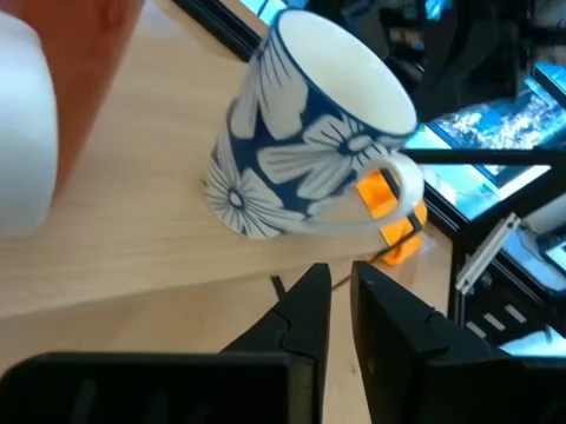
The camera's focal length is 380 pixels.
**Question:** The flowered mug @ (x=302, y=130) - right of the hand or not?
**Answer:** no

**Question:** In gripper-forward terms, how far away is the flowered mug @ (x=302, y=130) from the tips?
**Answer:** about 6.5 cm

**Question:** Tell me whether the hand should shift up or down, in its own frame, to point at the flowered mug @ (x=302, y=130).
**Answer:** up

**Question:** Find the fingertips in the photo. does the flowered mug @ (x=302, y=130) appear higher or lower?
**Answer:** higher

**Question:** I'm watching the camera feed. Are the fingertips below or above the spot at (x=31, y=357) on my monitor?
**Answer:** above

